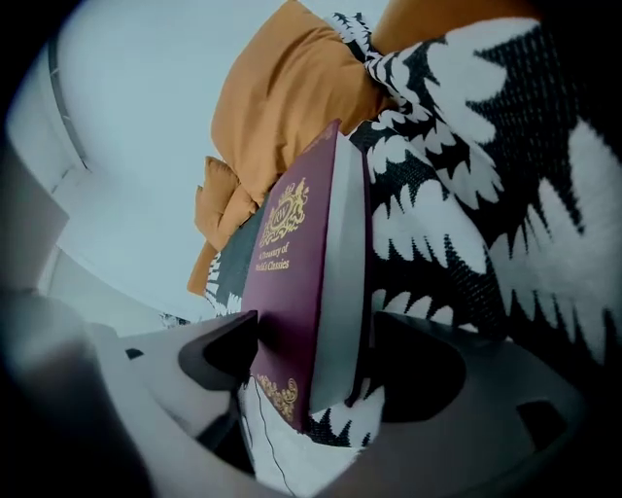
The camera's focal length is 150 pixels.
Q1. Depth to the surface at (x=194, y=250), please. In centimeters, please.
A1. approximately 134.0cm

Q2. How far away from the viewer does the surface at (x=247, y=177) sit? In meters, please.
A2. approximately 0.437m

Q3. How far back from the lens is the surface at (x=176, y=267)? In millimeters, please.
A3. approximately 1411mm

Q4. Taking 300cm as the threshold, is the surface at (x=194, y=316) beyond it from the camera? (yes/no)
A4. no

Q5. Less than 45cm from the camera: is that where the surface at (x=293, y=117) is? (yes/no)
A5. yes

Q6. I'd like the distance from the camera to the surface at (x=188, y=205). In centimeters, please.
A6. approximately 106.3cm

